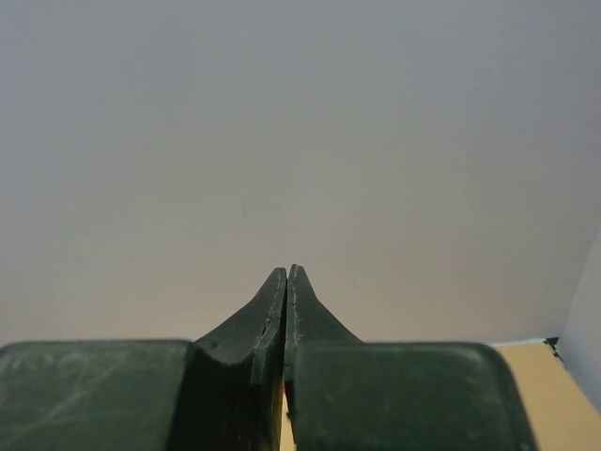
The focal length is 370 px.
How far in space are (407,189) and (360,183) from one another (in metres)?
0.066

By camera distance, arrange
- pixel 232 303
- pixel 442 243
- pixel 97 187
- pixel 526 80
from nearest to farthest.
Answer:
pixel 526 80 → pixel 97 187 → pixel 442 243 → pixel 232 303

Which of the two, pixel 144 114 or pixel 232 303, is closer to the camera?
pixel 144 114

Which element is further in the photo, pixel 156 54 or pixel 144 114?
pixel 144 114

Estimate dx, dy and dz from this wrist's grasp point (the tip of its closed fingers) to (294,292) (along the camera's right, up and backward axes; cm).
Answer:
(0.3, 0.0, 3.7)

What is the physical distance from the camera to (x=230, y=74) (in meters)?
0.426

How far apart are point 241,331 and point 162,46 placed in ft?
1.380

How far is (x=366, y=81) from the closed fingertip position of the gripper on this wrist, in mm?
349

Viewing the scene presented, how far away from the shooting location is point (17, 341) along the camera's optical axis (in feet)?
2.232

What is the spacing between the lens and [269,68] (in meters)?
0.422

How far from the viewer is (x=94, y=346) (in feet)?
0.112

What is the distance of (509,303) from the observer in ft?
2.041

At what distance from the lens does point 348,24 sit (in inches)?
15.70

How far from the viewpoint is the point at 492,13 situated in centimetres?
39.4

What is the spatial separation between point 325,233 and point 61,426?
519 mm

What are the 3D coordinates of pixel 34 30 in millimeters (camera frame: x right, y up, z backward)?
(-289, 213, -396)

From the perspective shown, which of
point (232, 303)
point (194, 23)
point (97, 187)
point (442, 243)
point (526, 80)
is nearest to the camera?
point (194, 23)

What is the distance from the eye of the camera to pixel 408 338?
26.32 inches

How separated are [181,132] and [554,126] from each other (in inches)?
18.40

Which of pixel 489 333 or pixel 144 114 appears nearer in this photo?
pixel 144 114

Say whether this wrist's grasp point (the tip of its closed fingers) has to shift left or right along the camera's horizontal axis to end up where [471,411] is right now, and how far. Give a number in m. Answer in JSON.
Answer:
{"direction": "right", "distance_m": 0.019}

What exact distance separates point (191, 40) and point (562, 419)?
73.5 centimetres

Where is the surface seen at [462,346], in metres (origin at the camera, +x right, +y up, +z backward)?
(0.015, -0.011, -0.034)

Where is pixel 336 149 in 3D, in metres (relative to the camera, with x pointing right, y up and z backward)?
(0.044, 0.100, -0.477)

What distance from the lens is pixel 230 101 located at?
442 millimetres

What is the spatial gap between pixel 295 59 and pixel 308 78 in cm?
2.5

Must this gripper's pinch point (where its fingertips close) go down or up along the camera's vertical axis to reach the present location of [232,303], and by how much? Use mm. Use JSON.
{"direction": "down", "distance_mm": 106}
